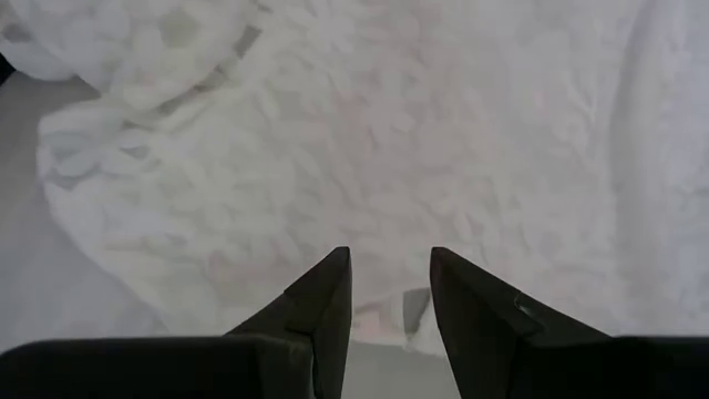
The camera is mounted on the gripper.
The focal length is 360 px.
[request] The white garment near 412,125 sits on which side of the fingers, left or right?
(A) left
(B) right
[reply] B
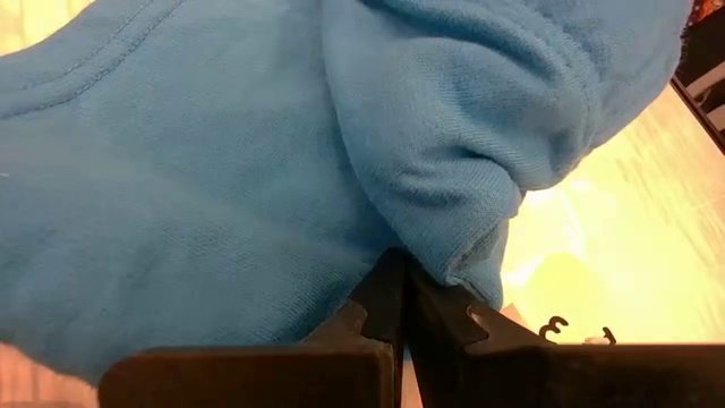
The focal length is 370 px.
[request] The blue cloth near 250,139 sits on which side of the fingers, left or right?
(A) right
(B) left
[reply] B
